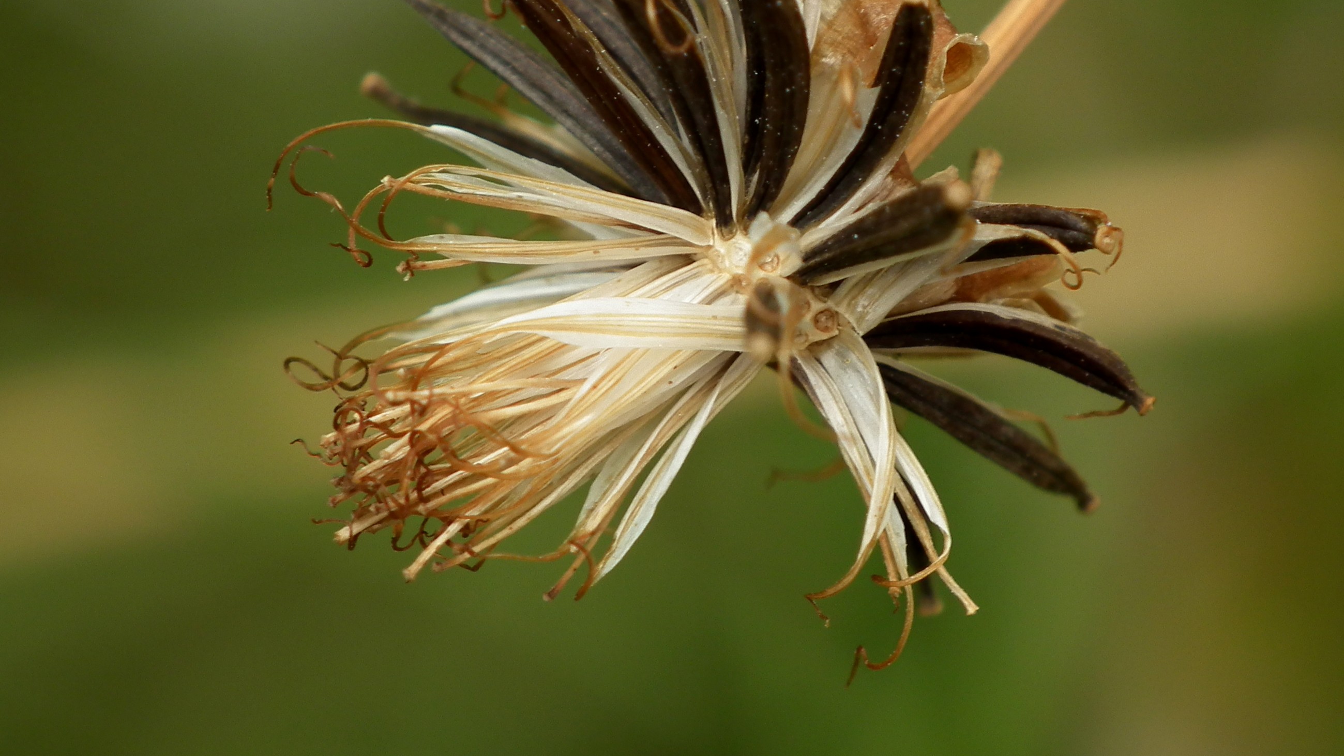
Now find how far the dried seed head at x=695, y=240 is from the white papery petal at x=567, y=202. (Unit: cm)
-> 0.3 centimetres
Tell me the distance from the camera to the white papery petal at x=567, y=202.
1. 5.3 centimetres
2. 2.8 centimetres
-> 2
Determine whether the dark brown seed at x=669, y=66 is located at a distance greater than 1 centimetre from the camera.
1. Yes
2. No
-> 1
